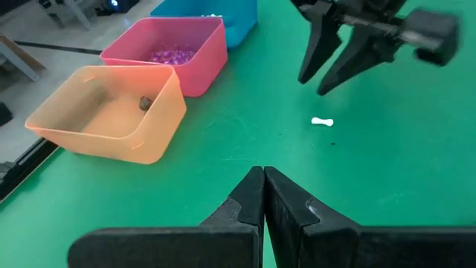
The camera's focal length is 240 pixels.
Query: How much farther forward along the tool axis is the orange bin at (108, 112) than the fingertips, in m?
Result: 0.31
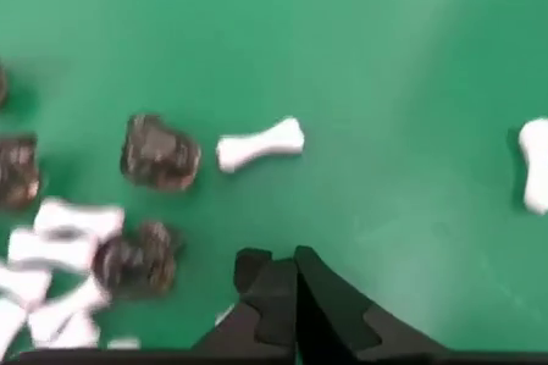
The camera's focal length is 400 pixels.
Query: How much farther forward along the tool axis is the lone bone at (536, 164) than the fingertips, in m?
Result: 0.02
